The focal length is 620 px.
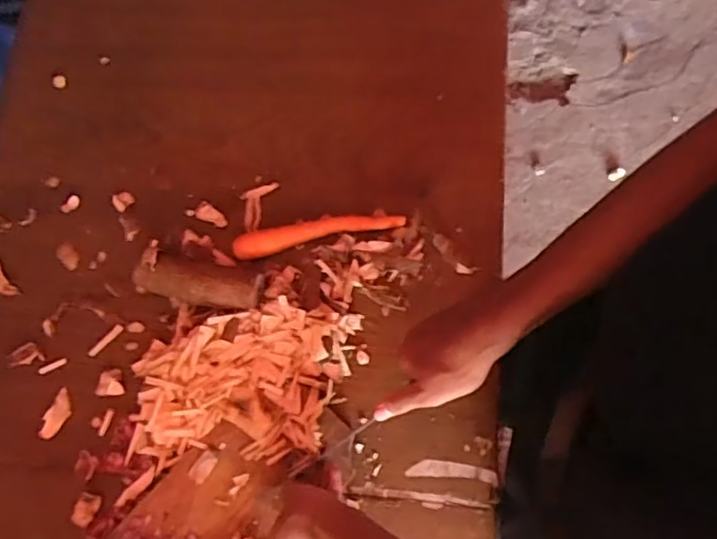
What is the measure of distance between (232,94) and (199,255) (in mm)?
207

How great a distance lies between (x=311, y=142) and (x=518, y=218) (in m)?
0.898

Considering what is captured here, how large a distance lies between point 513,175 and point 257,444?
1111 millimetres

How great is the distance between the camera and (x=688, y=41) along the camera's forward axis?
5.264 ft

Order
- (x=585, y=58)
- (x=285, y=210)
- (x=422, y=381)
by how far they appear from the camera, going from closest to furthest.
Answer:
(x=422, y=381) → (x=285, y=210) → (x=585, y=58)

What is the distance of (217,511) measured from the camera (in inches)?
23.92

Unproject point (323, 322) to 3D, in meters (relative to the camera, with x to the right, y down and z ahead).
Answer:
(-0.036, 0.054, 0.640)

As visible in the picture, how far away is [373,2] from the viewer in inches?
30.09

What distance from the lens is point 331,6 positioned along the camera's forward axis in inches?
30.02

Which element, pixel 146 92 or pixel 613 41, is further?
pixel 613 41

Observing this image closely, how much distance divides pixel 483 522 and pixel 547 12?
146.0 centimetres

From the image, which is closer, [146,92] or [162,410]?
[162,410]

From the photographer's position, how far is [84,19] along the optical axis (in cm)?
78.4

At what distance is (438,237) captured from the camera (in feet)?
2.231

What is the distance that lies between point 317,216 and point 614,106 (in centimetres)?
114.8

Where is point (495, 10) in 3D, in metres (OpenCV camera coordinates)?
(0.171, -0.321, 0.775)

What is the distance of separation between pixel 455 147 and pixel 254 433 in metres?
0.382

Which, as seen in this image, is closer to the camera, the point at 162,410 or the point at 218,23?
the point at 162,410

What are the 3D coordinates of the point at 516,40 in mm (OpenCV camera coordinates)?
(414, -602, 1640)

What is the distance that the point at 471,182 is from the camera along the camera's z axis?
0.698 metres

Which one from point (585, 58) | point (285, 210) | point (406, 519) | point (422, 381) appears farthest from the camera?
point (585, 58)

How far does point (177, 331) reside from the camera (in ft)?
2.171

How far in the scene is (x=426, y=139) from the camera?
0.721m
